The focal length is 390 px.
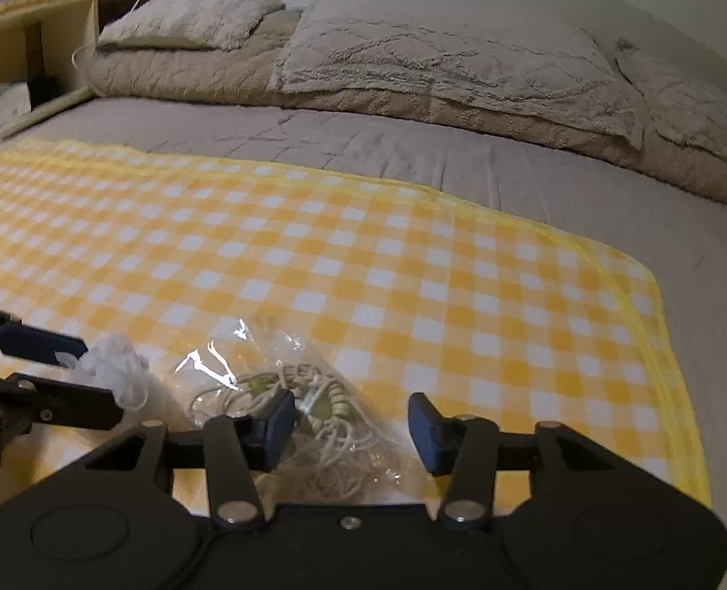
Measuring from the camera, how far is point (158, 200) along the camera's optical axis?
347 millimetres

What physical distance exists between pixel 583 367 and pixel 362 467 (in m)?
0.174

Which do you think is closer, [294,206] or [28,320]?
[28,320]

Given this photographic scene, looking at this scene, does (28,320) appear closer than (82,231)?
Yes

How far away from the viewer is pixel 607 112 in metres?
0.543

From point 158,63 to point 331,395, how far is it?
0.841 meters

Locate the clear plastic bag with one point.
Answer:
(328, 420)

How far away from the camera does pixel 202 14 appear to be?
0.611 meters

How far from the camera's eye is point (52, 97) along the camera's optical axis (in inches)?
25.63

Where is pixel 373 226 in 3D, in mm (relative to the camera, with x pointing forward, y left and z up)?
(324, -9, 58)

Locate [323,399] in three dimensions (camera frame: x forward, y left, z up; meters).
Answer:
(0.134, 0.014, -0.037)

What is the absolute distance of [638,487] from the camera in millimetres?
52

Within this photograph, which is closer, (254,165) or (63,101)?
(254,165)

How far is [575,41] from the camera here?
1.973ft

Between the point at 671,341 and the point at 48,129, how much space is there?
3.272 ft

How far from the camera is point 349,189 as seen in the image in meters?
0.369

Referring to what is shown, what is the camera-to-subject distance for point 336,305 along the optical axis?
0.248m

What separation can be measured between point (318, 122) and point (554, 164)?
1.224ft
